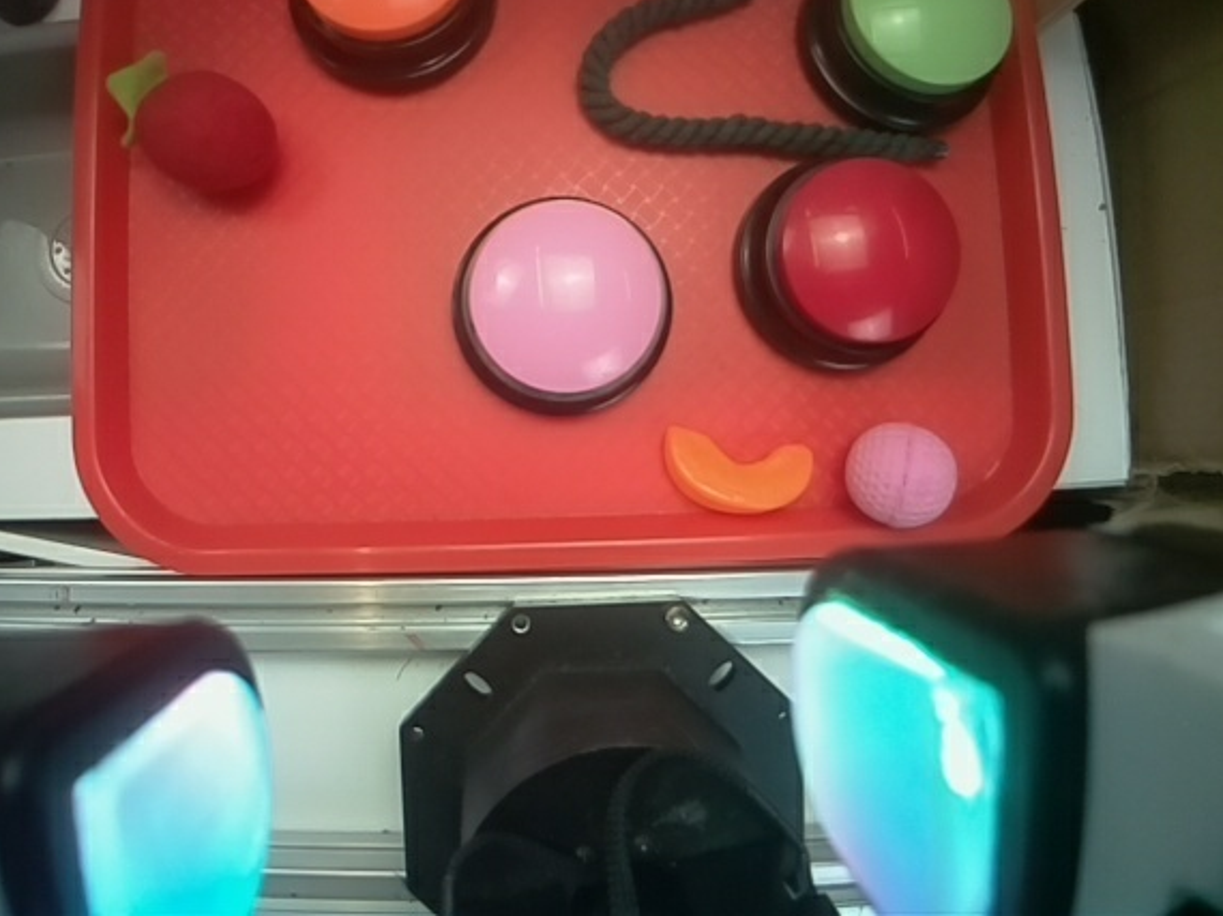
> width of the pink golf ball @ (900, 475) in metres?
0.041 metres
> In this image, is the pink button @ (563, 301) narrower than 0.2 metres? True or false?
true
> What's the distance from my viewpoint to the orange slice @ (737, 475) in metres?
0.283 metres
